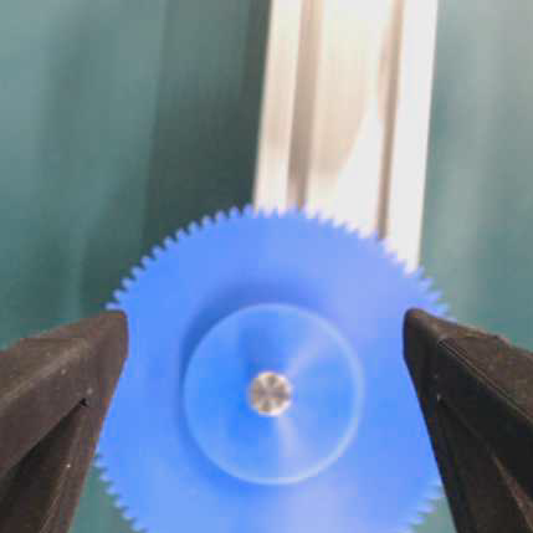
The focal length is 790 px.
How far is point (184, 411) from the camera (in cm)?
22.1
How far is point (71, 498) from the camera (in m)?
0.140
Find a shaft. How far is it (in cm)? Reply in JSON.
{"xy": [270, 393], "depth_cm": 20.1}
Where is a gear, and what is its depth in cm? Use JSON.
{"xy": [311, 498], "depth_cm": 22.3}
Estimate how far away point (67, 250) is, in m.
0.288
